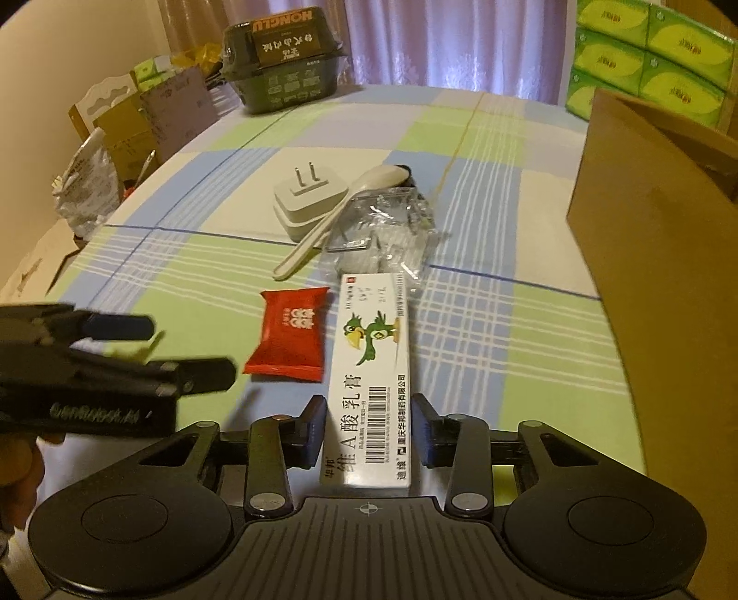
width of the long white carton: 3.4 cm
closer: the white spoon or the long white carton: the long white carton
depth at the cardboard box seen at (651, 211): 13.4 cm
